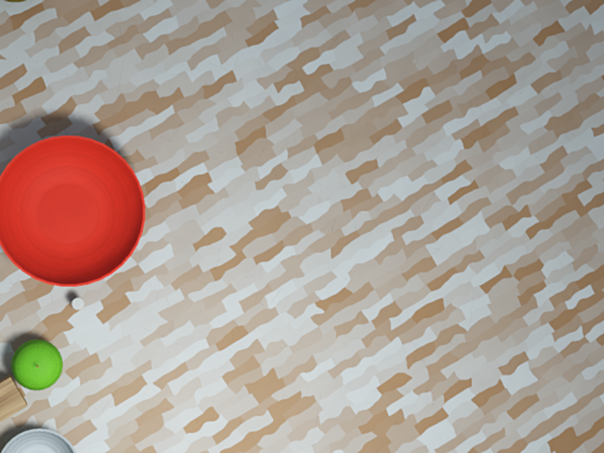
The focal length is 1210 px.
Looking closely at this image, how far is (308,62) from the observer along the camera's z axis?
170.2 cm

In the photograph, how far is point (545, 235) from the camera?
1772mm

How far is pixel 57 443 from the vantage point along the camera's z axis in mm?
1580

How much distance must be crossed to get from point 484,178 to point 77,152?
1.910 feet

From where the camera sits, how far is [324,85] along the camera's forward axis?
1705 millimetres

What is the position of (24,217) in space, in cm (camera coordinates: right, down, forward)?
(-36.5, -1.2, 159.2)

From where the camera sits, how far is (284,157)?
1.686 metres

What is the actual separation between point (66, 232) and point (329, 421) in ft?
1.458

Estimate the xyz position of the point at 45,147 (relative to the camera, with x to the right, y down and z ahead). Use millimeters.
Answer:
(-333, -102, 1571)

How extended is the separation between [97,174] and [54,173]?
0.057 meters

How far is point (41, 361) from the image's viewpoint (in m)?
1.536

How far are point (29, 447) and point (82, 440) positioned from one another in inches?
2.73

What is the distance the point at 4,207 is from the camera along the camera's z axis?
156.6 centimetres

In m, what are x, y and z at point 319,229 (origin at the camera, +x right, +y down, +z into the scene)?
(0.024, 0.004, 1.693)

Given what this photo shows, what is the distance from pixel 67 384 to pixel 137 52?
0.456m

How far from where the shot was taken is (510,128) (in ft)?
5.798

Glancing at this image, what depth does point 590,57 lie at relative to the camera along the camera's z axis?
5.916ft

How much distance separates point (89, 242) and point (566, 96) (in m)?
0.726
